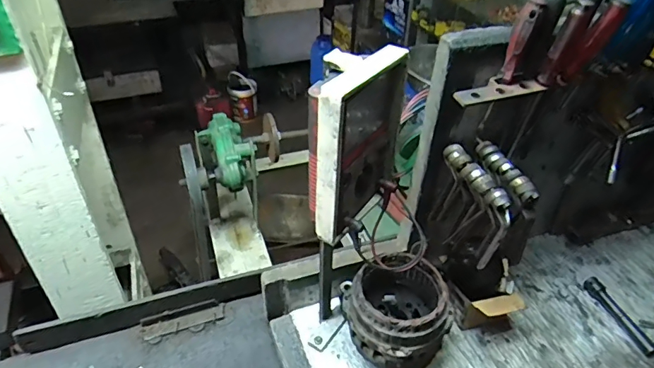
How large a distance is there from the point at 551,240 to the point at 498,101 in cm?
40.3

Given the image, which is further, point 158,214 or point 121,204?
point 158,214

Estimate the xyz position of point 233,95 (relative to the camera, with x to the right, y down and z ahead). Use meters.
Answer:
(-0.548, -0.519, 2.714)

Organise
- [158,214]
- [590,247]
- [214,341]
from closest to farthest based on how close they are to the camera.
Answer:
[214,341], [590,247], [158,214]

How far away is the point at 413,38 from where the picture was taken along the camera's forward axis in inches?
52.69

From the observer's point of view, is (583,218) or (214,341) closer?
(214,341)

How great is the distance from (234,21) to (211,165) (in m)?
2.07

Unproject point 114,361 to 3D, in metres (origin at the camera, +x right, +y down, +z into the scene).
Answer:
(-0.307, 0.257, 0.671)

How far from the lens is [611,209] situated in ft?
2.80

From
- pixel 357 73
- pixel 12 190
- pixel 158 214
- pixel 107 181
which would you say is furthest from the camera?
pixel 158 214

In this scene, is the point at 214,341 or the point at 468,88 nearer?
the point at 468,88

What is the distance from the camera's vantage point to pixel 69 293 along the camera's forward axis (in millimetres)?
779

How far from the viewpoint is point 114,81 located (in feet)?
8.22

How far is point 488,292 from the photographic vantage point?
2.149 feet

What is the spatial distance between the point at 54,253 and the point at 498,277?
0.67 metres

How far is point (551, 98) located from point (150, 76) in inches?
96.10

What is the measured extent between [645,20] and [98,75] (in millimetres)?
2540

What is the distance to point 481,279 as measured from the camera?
25.22 inches

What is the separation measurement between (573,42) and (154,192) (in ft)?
6.35

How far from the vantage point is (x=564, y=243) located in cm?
82.3

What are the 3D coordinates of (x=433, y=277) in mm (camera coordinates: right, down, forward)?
(141, 123, 614)

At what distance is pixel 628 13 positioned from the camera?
47.0cm

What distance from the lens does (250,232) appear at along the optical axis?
0.97 metres
